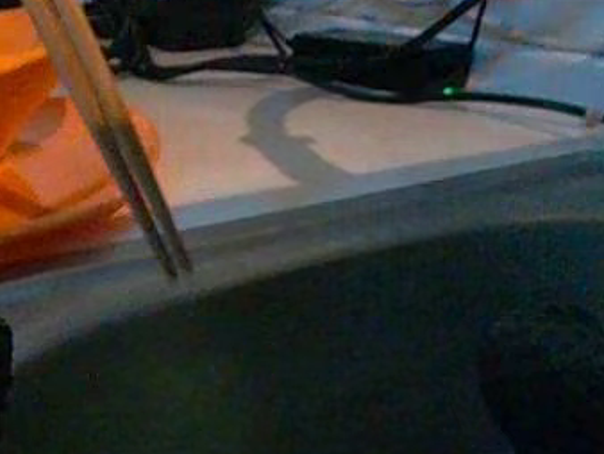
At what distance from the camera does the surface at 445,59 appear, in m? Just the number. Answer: 0.504
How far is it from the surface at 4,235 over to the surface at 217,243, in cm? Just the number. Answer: 7.6
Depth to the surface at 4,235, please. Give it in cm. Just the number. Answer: 22.4
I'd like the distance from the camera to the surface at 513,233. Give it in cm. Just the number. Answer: 31.1
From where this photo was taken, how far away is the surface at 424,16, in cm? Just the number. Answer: 54.2
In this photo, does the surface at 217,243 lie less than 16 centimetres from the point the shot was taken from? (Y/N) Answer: N
